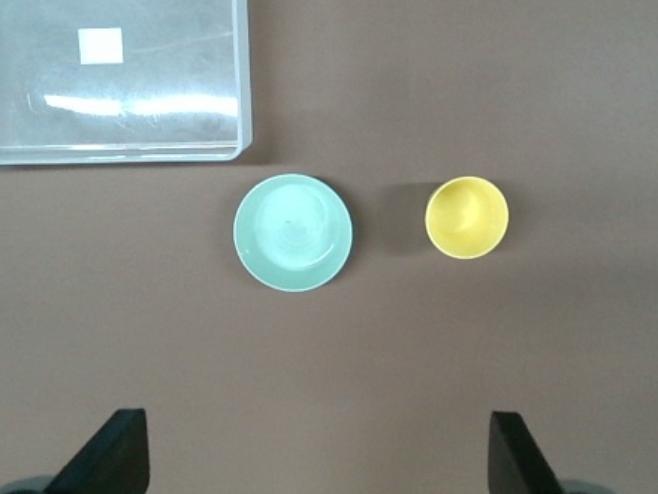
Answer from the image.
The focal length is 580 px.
Depth comparison between the tub at pixel x=241, y=26 and the bowl at pixel x=293, y=231: which is farther? -> bowl
I want to know how far the cup at pixel x=467, y=217 is from the camera. [cm] Just the number. -> 59.4
Under 100 cm from the camera, the spot at pixel x=326, y=139? -> yes
